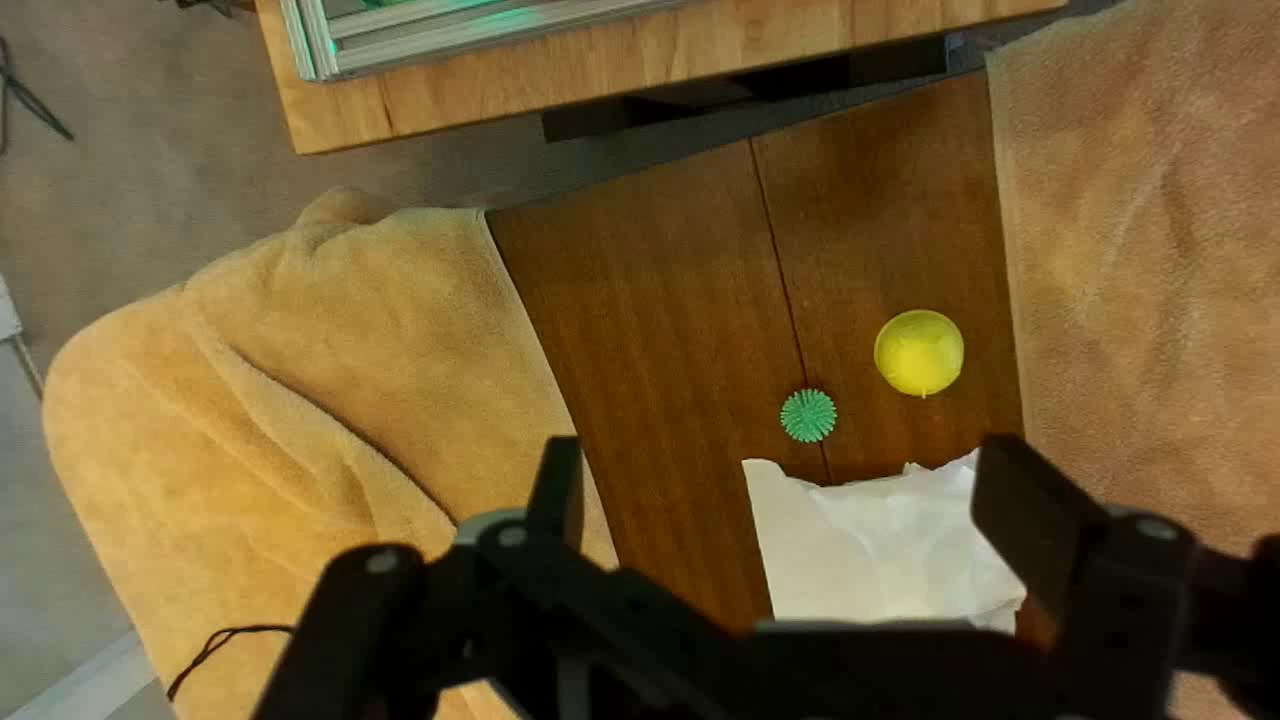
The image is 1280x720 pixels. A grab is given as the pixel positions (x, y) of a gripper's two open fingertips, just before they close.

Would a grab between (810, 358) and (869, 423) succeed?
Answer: No

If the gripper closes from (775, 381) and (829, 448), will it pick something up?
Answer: Yes

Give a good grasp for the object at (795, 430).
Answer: [[769, 404], [849, 417]]

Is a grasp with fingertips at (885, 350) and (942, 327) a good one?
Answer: No

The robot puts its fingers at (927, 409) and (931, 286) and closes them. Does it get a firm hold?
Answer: Yes

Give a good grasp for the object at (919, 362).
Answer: [[861, 362], [976, 335]]

